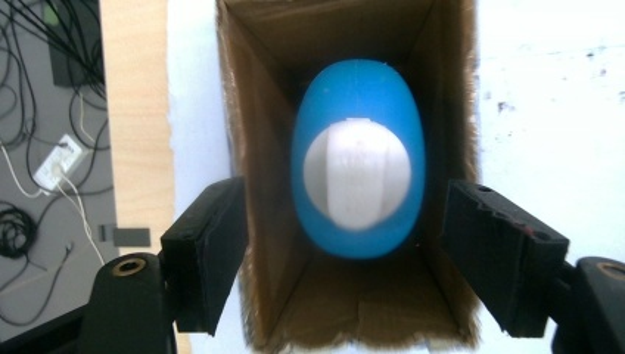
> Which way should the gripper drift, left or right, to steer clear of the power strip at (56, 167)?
right
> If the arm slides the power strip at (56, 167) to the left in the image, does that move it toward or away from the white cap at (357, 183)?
away from
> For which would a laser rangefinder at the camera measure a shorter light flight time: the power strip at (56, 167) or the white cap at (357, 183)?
the white cap
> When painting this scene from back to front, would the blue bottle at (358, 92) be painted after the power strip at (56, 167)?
yes
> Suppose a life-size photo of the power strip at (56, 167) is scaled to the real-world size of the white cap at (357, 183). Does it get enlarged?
no
